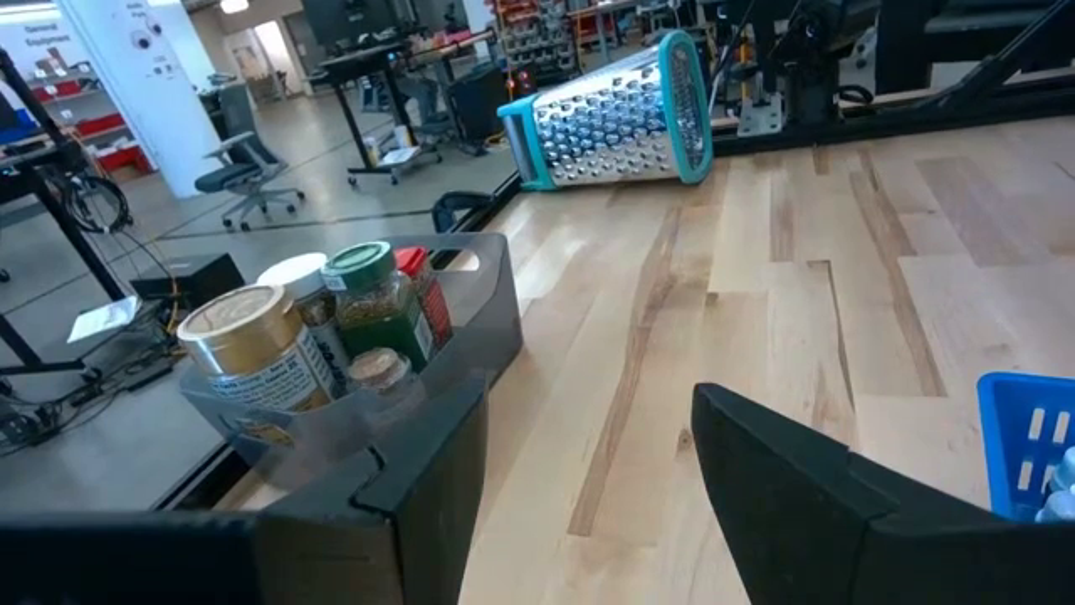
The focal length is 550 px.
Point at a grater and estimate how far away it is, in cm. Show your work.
Position in the image: (613, 128)
Edge pixels: (517, 165), (705, 100)
Apparent span = √((705 − 517)² + (165 − 100)²) = 199 px
Physical span ≈ 23.4 cm
Distance = focal length × physical span / apparent span = 550 × 23.4 / 199 = 64.7 cm
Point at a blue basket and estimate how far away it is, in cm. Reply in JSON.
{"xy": [1025, 402], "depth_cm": 20.6}
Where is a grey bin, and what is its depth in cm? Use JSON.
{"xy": [330, 431], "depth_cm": 27.2}
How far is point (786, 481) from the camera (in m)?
0.07
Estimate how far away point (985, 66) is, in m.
0.55
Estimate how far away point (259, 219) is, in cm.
425.1
